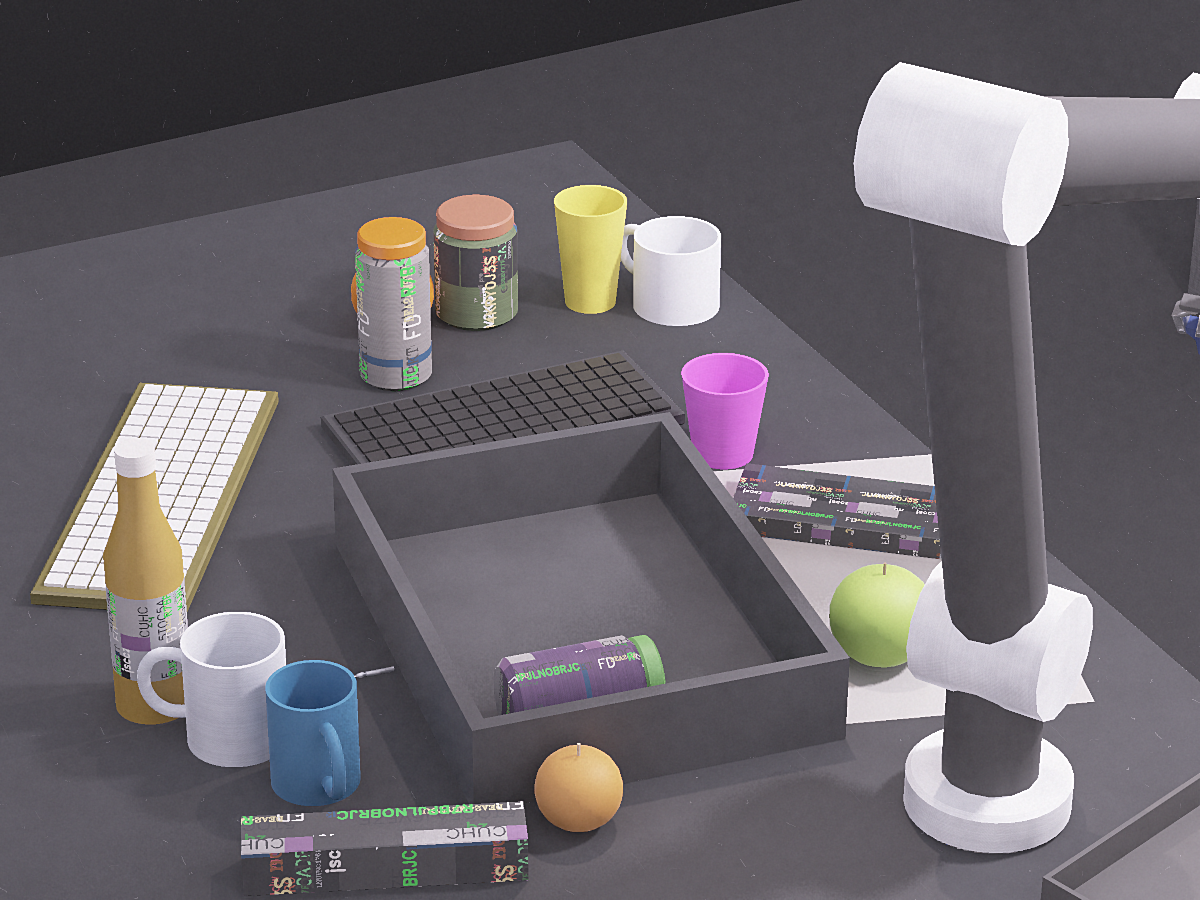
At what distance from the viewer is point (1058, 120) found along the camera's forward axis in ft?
6.640

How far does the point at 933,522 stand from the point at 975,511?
1.722 ft

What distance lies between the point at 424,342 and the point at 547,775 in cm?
68.7

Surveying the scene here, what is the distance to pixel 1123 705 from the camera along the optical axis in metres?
2.536

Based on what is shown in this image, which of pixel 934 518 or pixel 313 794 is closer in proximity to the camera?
pixel 313 794

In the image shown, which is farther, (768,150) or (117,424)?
(768,150)

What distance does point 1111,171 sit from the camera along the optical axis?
2.171 metres

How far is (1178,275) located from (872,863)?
236.8 cm

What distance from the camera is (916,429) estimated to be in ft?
13.768

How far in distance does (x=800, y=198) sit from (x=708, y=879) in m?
2.551

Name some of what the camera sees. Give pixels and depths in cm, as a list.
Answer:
- keyboard (189, 477): 280.0 cm
- box (840, 510): 274.8 cm

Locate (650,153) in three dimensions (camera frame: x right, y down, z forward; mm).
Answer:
(77, -452, 4925)

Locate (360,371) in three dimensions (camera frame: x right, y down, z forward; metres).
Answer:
(-0.221, -0.072, 2.978)

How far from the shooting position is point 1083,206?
4.770 meters

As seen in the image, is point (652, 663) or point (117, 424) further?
point (117, 424)

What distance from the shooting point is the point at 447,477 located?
2726 millimetres

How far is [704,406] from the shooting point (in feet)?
9.225

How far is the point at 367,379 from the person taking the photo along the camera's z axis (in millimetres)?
2968
